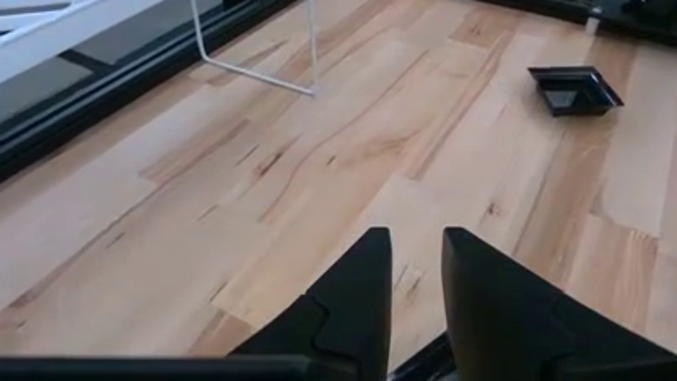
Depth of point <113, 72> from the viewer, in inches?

17.7

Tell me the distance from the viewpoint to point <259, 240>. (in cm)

33.2

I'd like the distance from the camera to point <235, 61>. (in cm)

49.8

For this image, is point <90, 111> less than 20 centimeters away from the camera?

No

